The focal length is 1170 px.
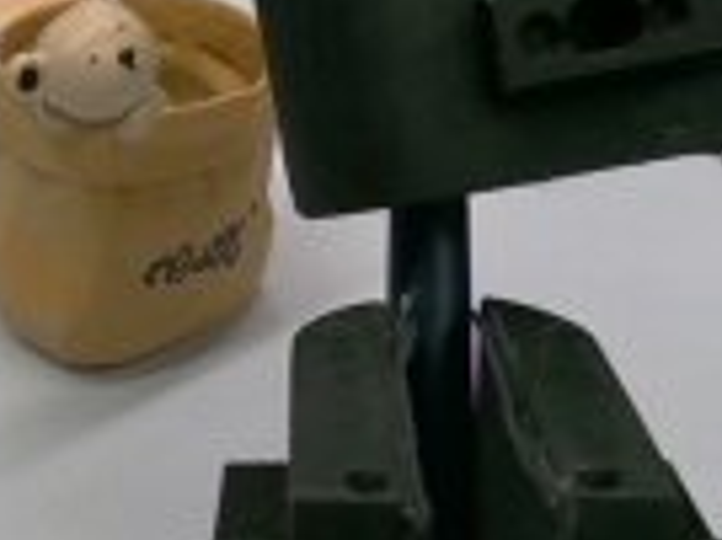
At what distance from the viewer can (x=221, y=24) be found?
0.324 meters

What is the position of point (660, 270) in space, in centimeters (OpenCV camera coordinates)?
(9.7, 0.0, 38.3)

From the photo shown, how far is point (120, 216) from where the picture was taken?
28.4cm

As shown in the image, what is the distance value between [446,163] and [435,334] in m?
0.014

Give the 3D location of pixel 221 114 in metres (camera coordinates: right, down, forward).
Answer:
(-0.034, -0.038, 0.286)

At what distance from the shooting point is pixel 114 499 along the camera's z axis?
280mm

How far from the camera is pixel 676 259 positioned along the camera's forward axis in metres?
0.390

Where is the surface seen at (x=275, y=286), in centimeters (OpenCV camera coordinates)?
(-2.6, 0.5, 35.2)

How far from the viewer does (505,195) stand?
40.5cm

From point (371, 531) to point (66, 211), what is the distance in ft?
0.736

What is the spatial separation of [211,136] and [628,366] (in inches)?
5.57

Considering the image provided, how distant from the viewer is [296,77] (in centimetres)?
8.9

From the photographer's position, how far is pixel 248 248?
32.4 cm

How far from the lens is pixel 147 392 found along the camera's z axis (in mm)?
310

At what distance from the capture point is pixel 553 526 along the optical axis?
75 mm
